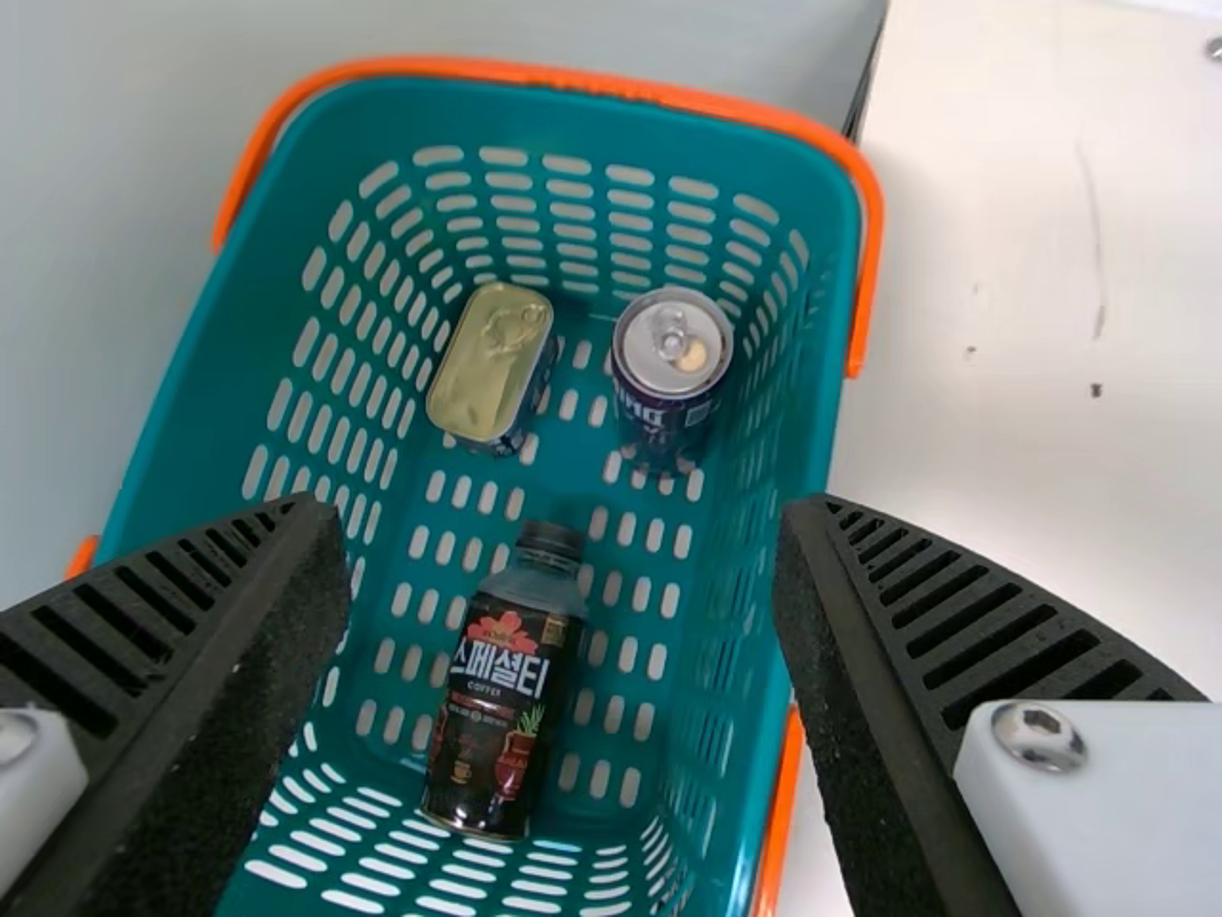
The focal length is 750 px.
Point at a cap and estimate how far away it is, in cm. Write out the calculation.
Position in the image: (545, 535)
Edges: (522, 531), (584, 547)
Apparent span = sqrt((584 - 522)**2 + (547 - 531)**2) = 64 px
Physical span ~ 3.6 cm
Distance from the camera = focal length * physical span / apparent span = 750 * 3.6 / 64 = 42.2 cm
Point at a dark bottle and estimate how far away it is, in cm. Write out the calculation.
Position in the image: (503, 705)
Edges: (469, 829), (549, 524)
Apparent span = sqrt((549 - 469)**2 + (829 - 524)**2) = 315 px
Physical span ~ 16.0 cm
Distance from the camera = focal length * physical span / apparent span = 750 * 16.0 / 315 = 38.1 cm
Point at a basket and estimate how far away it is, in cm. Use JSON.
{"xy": [422, 180], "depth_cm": 41.2}
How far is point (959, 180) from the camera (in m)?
0.373
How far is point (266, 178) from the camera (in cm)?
32.7
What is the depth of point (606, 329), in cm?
51.6
